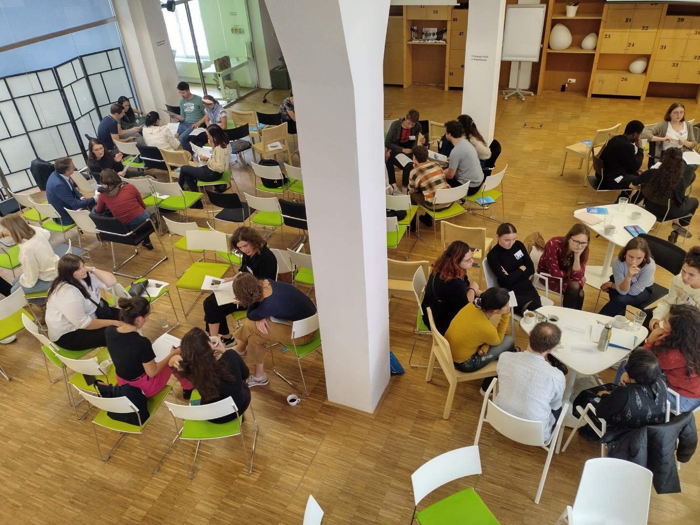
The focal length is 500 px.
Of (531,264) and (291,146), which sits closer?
(531,264)

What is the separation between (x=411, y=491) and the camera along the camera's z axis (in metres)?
3.83

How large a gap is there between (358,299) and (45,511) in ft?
9.68

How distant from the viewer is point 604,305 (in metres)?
5.11

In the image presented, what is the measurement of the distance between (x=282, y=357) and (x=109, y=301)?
1.90 meters

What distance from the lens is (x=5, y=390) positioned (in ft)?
16.4

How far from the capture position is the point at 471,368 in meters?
4.09

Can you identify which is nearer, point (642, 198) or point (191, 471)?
point (191, 471)

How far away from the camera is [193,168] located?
24.2 feet

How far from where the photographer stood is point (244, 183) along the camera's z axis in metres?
8.60

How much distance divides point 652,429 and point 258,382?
10.7ft

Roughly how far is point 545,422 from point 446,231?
2.60 m

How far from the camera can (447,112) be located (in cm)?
1062

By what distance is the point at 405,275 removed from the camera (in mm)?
5188

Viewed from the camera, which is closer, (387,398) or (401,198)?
(387,398)

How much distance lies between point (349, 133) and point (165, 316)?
3.76m

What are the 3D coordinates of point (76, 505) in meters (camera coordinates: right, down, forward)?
(-2.15, 1.91, 3.89)

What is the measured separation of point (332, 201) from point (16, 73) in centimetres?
750

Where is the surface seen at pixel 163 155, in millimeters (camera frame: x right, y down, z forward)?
(-2926, -1679, 7754)

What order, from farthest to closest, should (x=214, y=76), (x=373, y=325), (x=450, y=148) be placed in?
(x=214, y=76) > (x=450, y=148) > (x=373, y=325)

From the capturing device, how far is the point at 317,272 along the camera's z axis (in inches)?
149

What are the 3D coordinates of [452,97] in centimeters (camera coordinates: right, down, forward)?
(239, -384, 1152)

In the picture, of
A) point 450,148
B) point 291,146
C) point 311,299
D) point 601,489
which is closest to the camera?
point 601,489
